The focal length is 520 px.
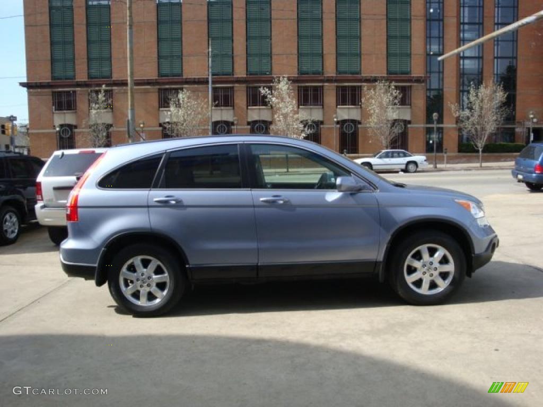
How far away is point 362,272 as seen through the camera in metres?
5.50

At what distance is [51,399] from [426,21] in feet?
186

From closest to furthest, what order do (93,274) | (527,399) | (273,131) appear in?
(527,399) → (93,274) → (273,131)

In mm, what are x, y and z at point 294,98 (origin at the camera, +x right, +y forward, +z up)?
(2152, 48750, 9773)

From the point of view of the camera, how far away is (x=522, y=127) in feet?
189

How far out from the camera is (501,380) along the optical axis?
3781 mm

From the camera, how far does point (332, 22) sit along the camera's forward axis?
48906 millimetres

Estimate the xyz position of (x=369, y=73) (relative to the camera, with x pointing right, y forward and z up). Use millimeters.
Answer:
(9241, 49344, 12296)

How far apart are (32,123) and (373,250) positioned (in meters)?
52.1

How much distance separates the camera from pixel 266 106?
49.4m

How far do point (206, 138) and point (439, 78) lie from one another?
2168 inches

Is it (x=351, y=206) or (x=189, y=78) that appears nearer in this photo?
(x=351, y=206)

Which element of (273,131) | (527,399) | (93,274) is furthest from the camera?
(273,131)

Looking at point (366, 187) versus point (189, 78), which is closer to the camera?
point (366, 187)

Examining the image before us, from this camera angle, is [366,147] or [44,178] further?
[366,147]

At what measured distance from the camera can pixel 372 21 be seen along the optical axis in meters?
48.8

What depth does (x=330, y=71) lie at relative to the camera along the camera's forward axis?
1945 inches

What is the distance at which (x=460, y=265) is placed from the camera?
552 centimetres

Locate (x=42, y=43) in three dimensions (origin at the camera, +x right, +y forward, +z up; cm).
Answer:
(-2172, 4959, 1518)

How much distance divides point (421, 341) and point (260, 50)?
155 feet

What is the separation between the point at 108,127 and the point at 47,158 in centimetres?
657

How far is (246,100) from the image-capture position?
49562 mm

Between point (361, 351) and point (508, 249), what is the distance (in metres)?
5.20
